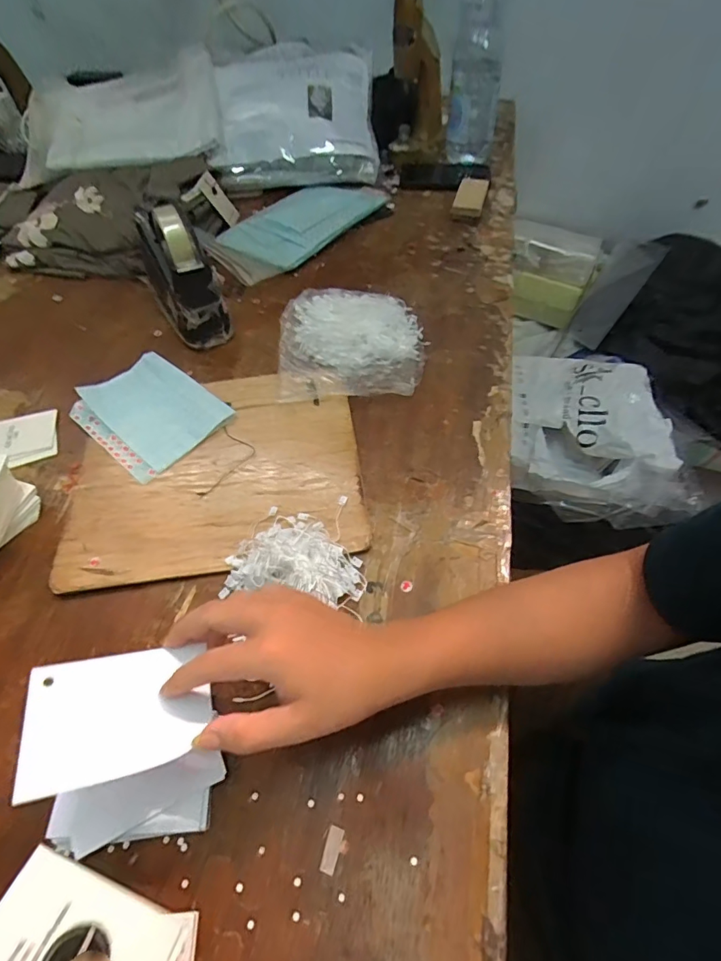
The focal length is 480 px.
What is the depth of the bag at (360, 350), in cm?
57.8
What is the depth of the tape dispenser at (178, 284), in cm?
60.5
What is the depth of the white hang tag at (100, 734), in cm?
28.4
